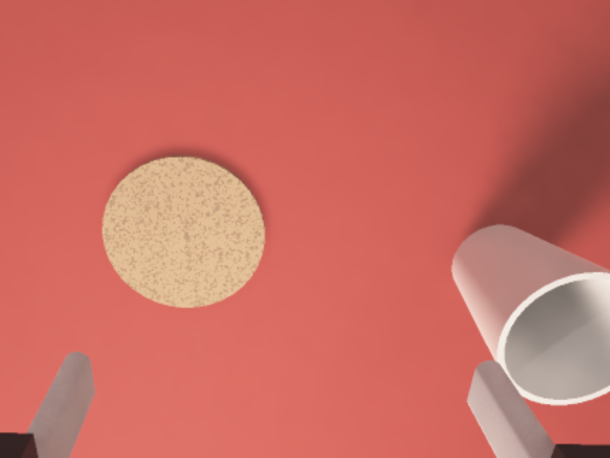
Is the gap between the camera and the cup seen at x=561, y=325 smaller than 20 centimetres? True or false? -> false
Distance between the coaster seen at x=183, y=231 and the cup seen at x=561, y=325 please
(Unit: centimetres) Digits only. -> 21.2
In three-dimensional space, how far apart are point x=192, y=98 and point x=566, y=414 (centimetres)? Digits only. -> 32.5
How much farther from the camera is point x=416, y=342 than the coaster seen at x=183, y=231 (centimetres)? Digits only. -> 4.8
